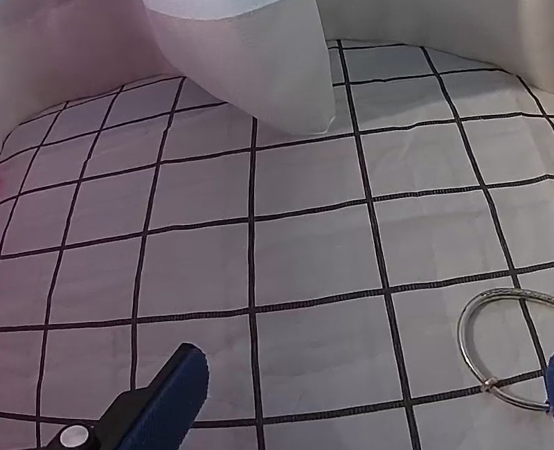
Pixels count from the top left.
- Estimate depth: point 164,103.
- 228 mm
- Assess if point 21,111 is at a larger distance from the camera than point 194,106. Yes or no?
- yes
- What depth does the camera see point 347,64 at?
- 218 mm
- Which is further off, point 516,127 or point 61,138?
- point 61,138
